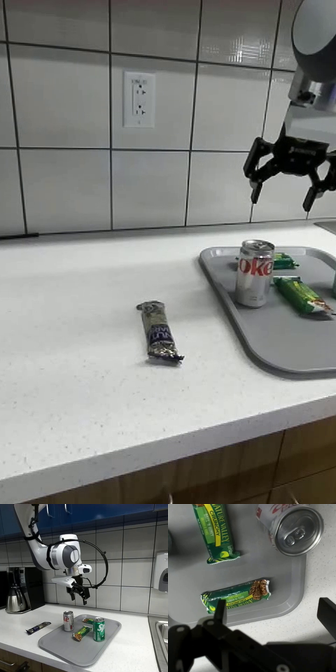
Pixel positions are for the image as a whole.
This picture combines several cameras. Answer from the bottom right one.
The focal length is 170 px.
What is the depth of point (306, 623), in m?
0.43
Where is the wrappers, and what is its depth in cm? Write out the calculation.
Position in the image: (216, 529)
Opposite edges: (202, 534), (229, 527)
Apparent size = sqrt((229 - 202)**2 + (534 - 527)**2) = 28 px
Actual size ~ 4.2 cm
Depth = focal length * actual size / apparent size = 170 * 4.2 / 28 = 25.5 cm
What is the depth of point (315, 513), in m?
0.17
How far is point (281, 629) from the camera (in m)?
0.43
